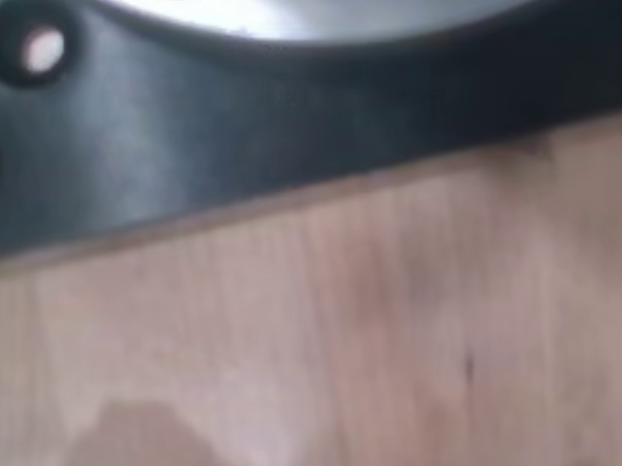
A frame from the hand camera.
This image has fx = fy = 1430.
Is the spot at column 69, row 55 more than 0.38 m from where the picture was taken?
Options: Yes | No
No
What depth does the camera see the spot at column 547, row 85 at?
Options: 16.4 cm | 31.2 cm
16.4 cm
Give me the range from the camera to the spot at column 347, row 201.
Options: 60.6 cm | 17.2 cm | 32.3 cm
17.2 cm
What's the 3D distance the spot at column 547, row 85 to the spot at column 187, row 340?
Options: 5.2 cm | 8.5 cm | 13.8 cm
5.2 cm
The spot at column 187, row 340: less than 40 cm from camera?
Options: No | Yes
Yes
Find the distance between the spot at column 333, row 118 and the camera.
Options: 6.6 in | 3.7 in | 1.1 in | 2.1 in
6.6 in
